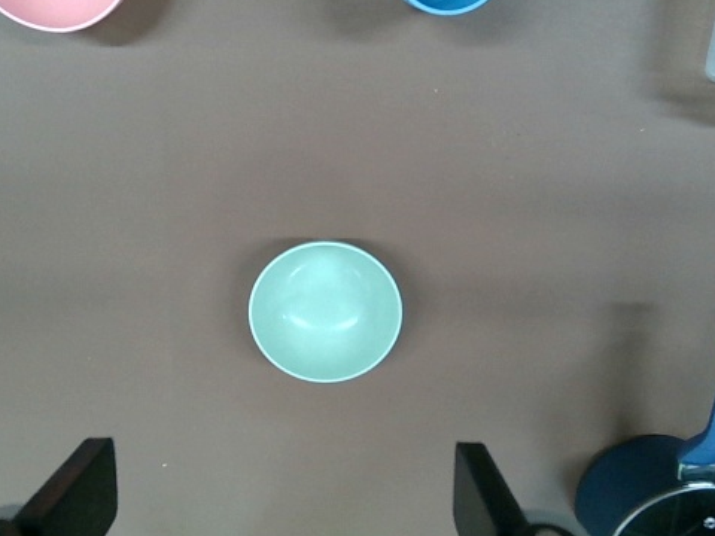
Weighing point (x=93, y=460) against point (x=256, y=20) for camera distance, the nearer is point (x=93, y=460).
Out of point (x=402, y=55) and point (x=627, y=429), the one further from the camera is point (x=627, y=429).
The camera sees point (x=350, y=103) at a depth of 20.0 inches.
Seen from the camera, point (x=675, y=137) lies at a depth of 20.9 inches.
